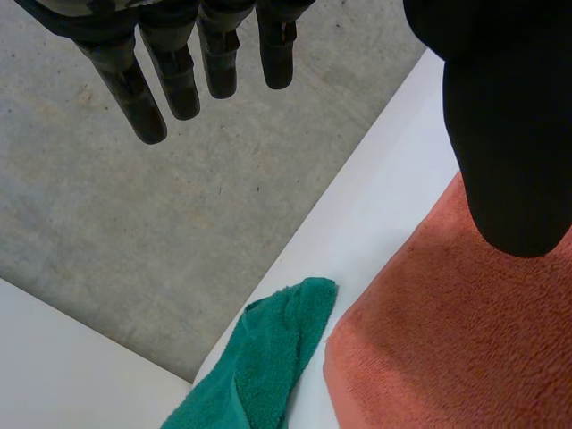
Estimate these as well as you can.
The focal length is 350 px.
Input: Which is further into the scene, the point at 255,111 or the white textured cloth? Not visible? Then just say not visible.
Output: not visible
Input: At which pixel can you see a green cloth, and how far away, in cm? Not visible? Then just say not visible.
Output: 259,357, 30.7 centimeters
